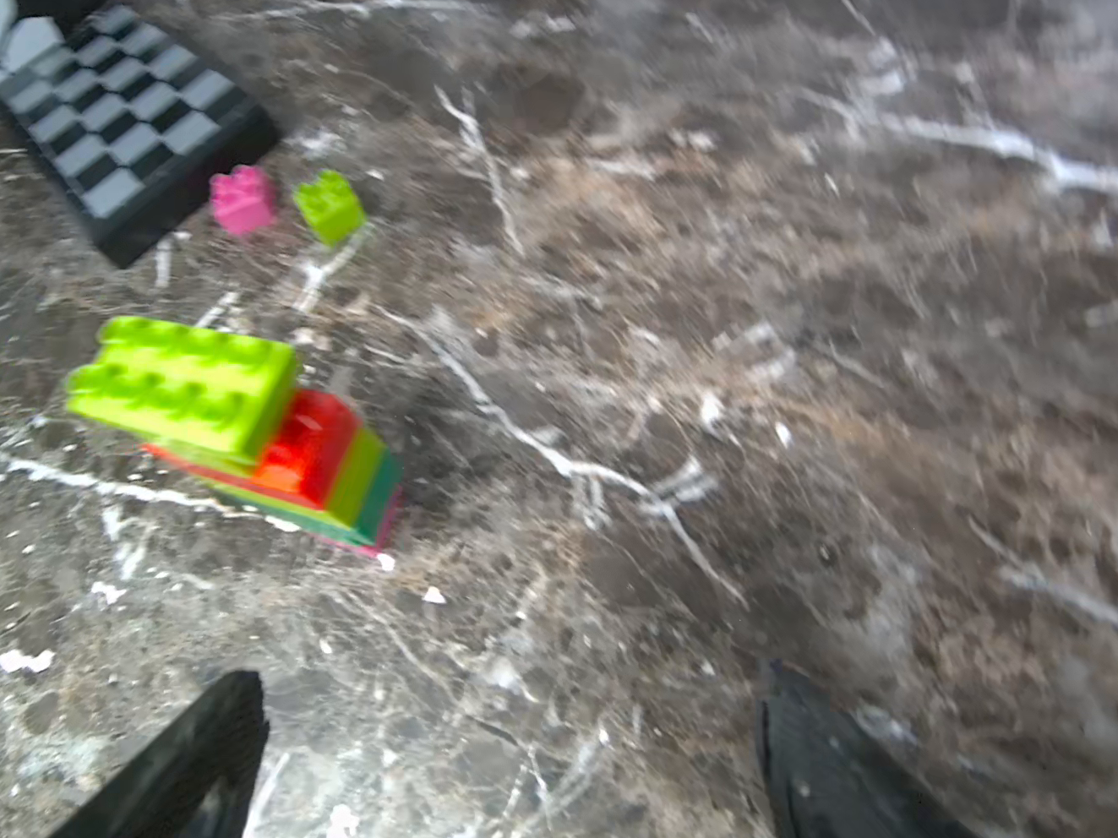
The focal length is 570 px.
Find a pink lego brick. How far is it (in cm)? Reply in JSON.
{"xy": [244, 211], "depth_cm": 37.1}
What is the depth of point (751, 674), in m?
0.208
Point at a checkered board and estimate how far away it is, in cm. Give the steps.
Position in the image: (132, 119)
Endpoints: (56, 180), (203, 60)
Apparent span = sqrt((203 - 56)^2 + (180 - 60)^2) = 190 px
Physical span ≈ 13.5 cm
Distance = focal length * physical span / apparent span = 570 * 13.5 / 190 = 40.5 cm
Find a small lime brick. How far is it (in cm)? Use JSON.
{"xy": [329, 204], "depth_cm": 34.8}
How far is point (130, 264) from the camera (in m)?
0.390
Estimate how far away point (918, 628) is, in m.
0.204
